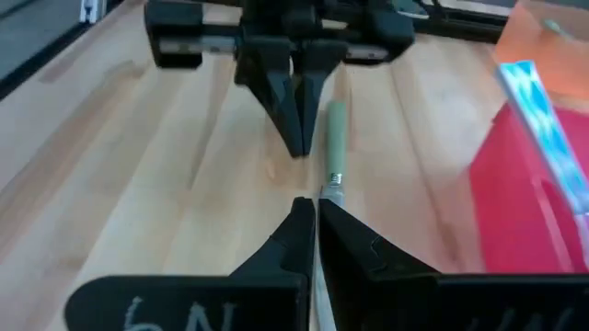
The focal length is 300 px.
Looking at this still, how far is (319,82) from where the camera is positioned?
206 mm

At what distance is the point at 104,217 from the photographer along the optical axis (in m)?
0.20

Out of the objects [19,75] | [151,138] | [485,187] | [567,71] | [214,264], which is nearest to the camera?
[214,264]

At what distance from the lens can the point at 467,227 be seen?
0.743ft

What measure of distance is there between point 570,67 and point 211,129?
0.42 meters

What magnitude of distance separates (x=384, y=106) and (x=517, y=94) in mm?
123

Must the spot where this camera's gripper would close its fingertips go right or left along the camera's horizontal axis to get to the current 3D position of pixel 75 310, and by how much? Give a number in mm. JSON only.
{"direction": "left", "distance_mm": 36}

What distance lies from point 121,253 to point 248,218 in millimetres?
81

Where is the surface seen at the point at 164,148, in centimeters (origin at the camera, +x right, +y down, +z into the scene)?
(-10.5, -1.2, 24.5)

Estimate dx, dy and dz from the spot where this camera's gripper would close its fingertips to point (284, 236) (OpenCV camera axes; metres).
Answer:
(-0.013, 0.000, -0.034)

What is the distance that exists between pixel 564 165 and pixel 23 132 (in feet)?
1.34

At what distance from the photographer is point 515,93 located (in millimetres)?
220

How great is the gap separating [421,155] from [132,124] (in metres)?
0.26

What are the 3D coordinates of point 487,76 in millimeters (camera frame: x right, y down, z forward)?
(257, -114, 392)

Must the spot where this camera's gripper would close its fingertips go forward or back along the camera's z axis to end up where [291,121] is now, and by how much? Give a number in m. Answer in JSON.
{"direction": "forward", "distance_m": 0.089}

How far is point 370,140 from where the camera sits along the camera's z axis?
281mm

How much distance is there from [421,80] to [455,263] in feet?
0.79

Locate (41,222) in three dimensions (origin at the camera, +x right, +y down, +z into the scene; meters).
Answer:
(-0.162, 0.038, 0.191)

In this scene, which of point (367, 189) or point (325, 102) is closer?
point (367, 189)

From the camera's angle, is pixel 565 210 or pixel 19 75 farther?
pixel 19 75

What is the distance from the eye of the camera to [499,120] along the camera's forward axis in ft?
0.75

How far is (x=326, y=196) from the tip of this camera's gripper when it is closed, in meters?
0.12

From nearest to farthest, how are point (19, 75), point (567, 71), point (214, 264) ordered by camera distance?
point (214, 264)
point (19, 75)
point (567, 71)

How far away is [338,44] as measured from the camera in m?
0.20

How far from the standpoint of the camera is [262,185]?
9.12 inches

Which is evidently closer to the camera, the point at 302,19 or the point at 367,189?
the point at 302,19

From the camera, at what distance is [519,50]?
1.239ft
